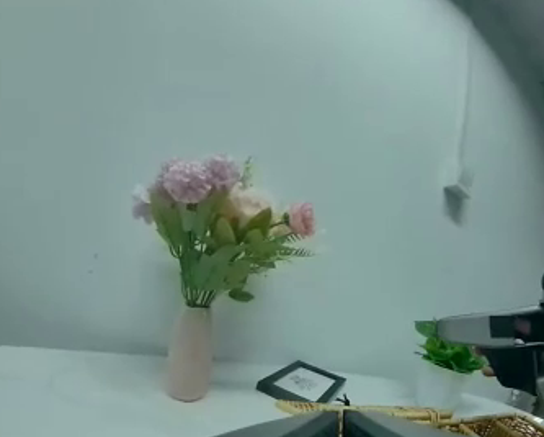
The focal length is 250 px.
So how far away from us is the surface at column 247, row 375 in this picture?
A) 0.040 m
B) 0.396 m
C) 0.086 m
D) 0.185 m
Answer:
B
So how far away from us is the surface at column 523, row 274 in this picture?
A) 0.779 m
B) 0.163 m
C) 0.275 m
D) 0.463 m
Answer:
A
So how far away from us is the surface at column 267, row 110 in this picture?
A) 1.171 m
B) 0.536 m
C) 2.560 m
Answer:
B
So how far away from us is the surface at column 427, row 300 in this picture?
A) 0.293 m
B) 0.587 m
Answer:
B
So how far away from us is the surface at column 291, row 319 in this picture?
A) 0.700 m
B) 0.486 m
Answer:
B
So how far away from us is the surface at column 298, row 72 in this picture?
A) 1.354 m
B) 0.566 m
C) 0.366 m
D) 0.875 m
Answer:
B
